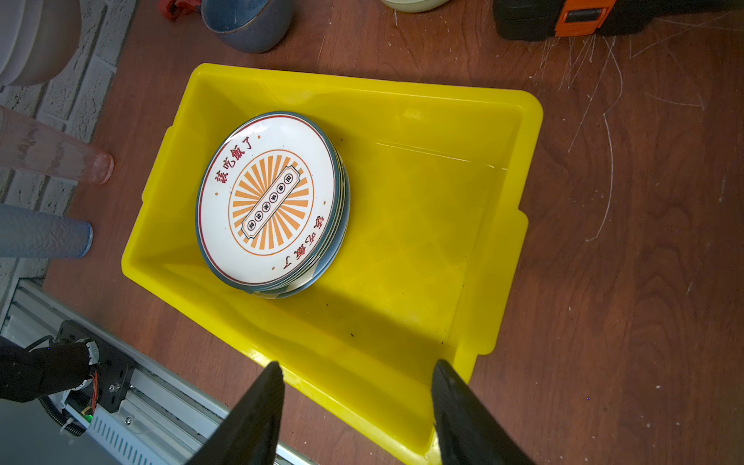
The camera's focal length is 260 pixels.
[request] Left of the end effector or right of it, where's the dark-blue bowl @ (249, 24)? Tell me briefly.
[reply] Measured against the claw, the dark-blue bowl @ (249, 24) lies left.
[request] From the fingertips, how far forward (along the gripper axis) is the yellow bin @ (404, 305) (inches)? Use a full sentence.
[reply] In the gripper's forward direction, the gap from the tips to the yellow bin @ (404, 305) measures 5.7 in.
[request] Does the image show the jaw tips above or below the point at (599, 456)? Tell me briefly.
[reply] The jaw tips appear above the point at (599, 456) in the image.
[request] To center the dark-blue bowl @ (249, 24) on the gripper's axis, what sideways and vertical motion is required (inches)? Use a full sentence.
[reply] The gripper should go 5.4 in to the left and 6.1 in up.
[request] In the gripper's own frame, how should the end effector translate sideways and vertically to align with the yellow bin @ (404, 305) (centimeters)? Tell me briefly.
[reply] Move 5.2 cm to the right and 10.3 cm down.
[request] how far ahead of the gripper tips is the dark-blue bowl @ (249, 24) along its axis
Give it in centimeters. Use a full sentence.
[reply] The axial distance from the jaws to the dark-blue bowl @ (249, 24) is 36.1 cm.
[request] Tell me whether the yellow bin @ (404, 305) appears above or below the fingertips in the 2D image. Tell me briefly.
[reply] In the 2D image, the yellow bin @ (404, 305) is above the fingertips.
